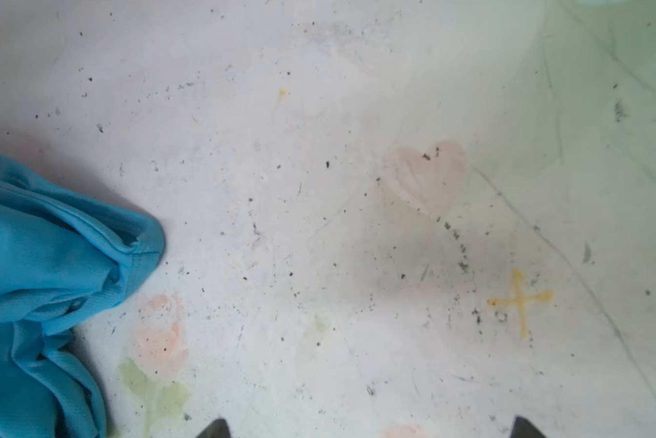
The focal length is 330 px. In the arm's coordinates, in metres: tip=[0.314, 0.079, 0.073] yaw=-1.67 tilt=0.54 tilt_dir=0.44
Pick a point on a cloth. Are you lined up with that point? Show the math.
Cloth: at (25, 253)
Going straight down, the gripper lands at: (406, 360)
Gap right in the image: about -0.184 m
Gap up in the image: about 0.049 m
Image right, in the arm's axes = (cos(yaw), sin(yaw)) = (cos(-1.67), sin(-1.67)) = (-0.099, -0.995)
Image up, in the arm's axes = (-sin(yaw), cos(yaw)) = (0.995, -0.099)
Move = gap right * image right + gap up * image up = -0.184 * (-0.099, -0.995) + 0.049 * (0.995, -0.099) = (0.067, 0.178) m
Goal = tip + move = (0.314, 0.079) + (0.067, 0.178) = (0.381, 0.257) m
Distance to move = sqrt(0.067^2 + 0.178^2) = 0.190 m
Lined up (within 0.02 m)? 0.190 >= 0.02, so no
